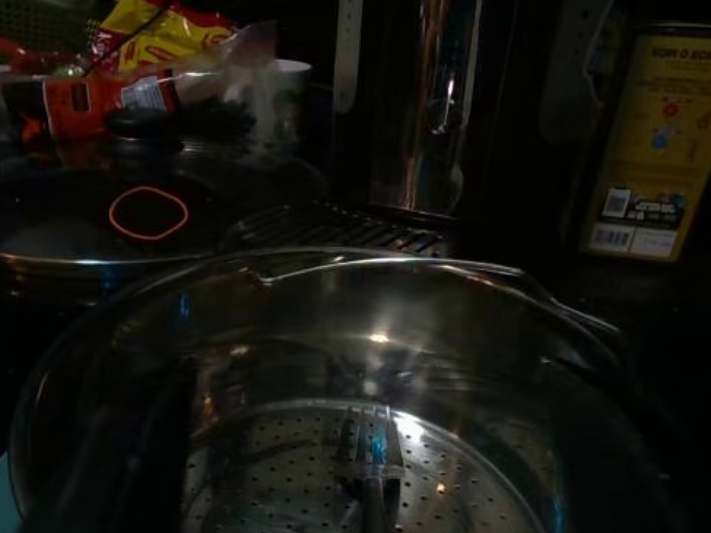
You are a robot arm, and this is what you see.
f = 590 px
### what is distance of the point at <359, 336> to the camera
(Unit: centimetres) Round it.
Looks like 20 cm.

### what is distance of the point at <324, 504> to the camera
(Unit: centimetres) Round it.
Looks like 17 cm.

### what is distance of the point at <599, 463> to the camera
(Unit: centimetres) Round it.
Looks like 9 cm.

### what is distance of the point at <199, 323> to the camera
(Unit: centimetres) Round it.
Looks like 19 cm.

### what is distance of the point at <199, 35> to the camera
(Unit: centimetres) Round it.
Looks like 57 cm.

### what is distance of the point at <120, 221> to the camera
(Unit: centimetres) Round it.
Looks like 34 cm.

